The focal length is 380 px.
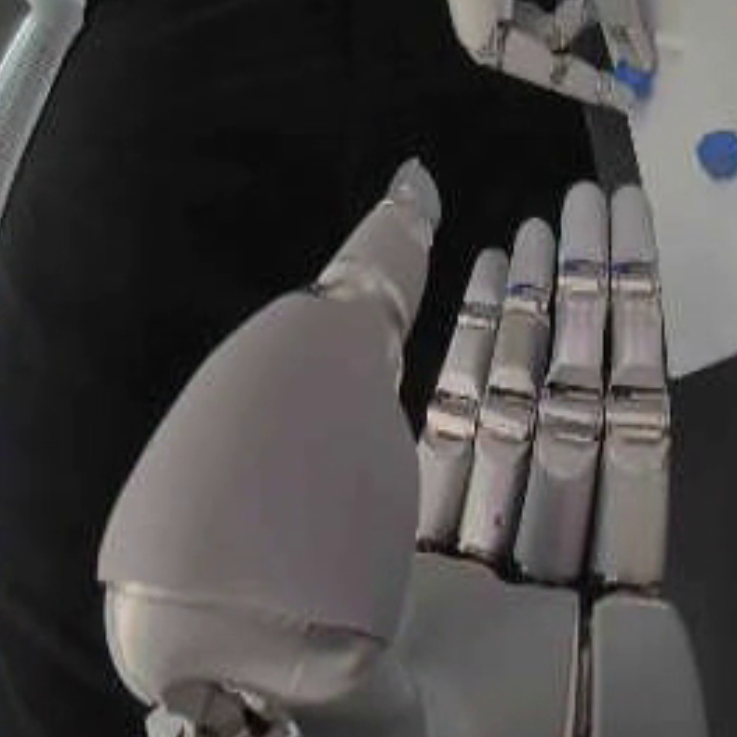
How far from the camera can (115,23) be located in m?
0.960

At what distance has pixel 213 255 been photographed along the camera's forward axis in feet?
2.391

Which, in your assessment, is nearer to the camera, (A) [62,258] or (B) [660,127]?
(B) [660,127]

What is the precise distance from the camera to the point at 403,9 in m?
0.747

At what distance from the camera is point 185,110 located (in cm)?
81.9

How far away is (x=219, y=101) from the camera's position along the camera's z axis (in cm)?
80.5

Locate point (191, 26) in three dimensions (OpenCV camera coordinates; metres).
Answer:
(-0.541, -0.810, 0.883)

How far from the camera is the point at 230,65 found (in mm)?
823

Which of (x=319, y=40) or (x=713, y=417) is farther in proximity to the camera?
(x=319, y=40)

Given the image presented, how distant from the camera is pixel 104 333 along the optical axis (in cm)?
74.0

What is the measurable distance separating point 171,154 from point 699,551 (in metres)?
1.050

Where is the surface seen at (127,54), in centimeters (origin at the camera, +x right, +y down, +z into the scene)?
(-79.0, -79.2, 91.2)

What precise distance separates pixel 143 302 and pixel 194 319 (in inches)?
5.69

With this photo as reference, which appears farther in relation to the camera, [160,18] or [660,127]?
[160,18]

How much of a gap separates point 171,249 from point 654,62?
844 mm

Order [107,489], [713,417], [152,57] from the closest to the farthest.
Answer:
[713,417]
[107,489]
[152,57]

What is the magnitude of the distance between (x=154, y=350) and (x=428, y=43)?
787 millimetres

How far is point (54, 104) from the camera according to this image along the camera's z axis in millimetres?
920

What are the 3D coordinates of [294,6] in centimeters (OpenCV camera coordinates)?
(-20.3, -76.8, 82.2)

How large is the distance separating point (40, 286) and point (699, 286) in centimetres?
123.4

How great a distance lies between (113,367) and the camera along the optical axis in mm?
724

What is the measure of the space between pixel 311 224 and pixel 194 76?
1.838ft

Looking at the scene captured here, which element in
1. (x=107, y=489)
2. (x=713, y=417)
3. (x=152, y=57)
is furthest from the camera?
(x=152, y=57)
